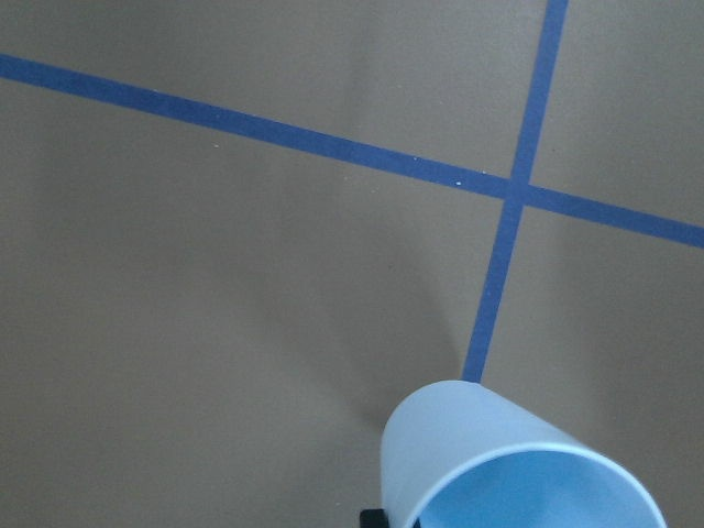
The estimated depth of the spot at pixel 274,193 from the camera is 23.2cm.
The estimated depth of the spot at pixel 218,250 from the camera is 23.2cm.
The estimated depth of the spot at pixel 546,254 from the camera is 24.7cm.
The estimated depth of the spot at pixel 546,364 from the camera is 25.2cm.
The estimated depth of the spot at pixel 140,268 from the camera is 22.9cm.
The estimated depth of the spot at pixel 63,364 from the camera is 22.9cm.
